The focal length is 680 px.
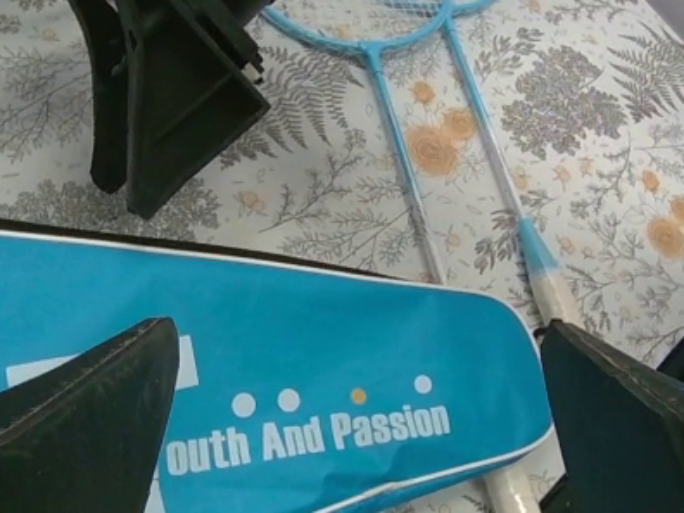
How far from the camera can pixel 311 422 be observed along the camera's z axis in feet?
1.15

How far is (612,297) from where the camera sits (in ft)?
1.69

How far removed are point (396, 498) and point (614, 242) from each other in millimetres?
301

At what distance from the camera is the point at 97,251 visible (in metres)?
0.33

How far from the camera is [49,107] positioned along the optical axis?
0.44m

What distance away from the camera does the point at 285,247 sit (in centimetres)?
44.6

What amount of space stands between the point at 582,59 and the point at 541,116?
0.335 feet

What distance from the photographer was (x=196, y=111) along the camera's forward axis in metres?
0.31

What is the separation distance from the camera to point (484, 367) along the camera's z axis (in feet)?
1.32

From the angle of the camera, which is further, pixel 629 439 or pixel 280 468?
pixel 280 468

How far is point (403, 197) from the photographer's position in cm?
49.4

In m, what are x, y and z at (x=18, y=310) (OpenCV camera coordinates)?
(-0.145, 0.024, 0.308)

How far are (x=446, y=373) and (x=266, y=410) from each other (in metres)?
0.11

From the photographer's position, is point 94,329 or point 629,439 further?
point 94,329

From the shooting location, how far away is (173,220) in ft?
1.41

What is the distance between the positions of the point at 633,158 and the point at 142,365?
561 millimetres

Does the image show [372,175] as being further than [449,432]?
Yes

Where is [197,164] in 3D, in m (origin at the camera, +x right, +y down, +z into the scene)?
(-0.068, -0.043, 0.323)

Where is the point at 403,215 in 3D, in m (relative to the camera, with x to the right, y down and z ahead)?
(0.044, -0.030, 0.487)

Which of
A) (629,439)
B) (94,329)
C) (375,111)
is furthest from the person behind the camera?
(375,111)

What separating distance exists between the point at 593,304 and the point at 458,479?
0.20 meters

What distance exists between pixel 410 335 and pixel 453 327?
32mm

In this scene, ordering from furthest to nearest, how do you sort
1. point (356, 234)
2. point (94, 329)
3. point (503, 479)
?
point (356, 234)
point (503, 479)
point (94, 329)
